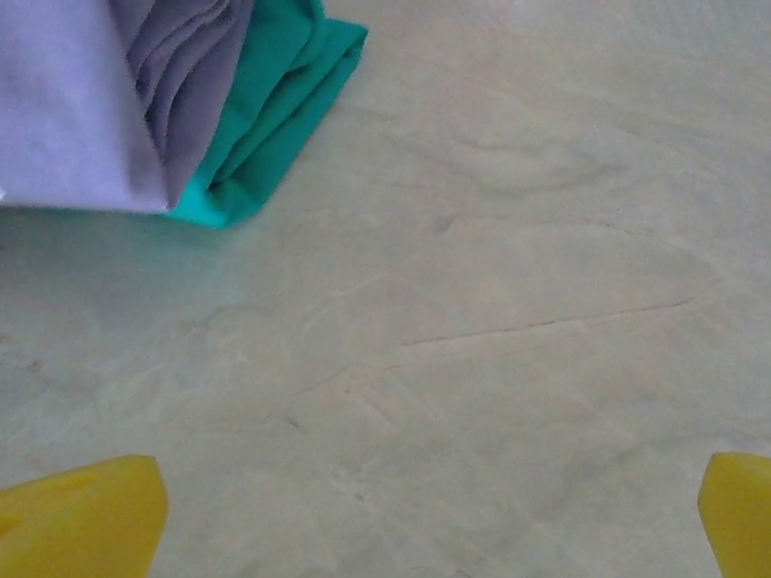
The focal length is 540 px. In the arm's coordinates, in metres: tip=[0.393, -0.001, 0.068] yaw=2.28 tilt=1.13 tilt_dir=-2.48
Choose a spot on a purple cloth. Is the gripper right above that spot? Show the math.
Purple cloth: pixel (123, 46)
Spot straight below the gripper: (410, 549)
Gap right in the picture: about -0.073 m
Gap up in the picture: about 0.087 m
Picture right, in the arm's axes = (cos(yaw), sin(yaw)) = (cos(2.28), sin(2.28)) = (-0.651, 0.759)
Picture up, in the arm's axes = (-sin(yaw), cos(yaw)) = (-0.759, -0.651)
Move = gap right * picture right + gap up * picture up = -0.073 * (-0.651, 0.759) + 0.087 * (-0.759, -0.651) = (-0.019, -0.112) m
New position = tip + move = (0.393, -0.001) + (-0.019, -0.112) = (0.374, -0.113) m
Distance to move = sqrt((-0.019)^2 + (-0.112)^2) = 0.114 m
Lined up (within 0.02 m)? 0.114 >= 0.02, so no
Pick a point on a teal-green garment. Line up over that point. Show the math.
Teal-green garment: pixel (301, 56)
Spot straight below the gripper: (410, 549)
Gap right in the picture: about -0.047 m
Gap up in the picture: about 0.160 m
Picture right, in the arm's axes = (cos(yaw), sin(yaw)) = (cos(2.28), sin(2.28)) = (-0.651, 0.759)
Picture up, in the arm's axes = (-sin(yaw), cos(yaw)) = (-0.759, -0.651)
Move = gap right * picture right + gap up * picture up = -0.047 * (-0.651, 0.759) + 0.160 * (-0.759, -0.651) = (-0.091, -0.140) m
New position = tip + move = (0.393, -0.001) + (-0.091, -0.140) = (0.302, -0.141) m
Distance to move = sqrt((-0.091)^2 + (-0.140)^2) = 0.167 m
Lined up before moving (within 0.02 m)? 0.167 >= 0.02, so no
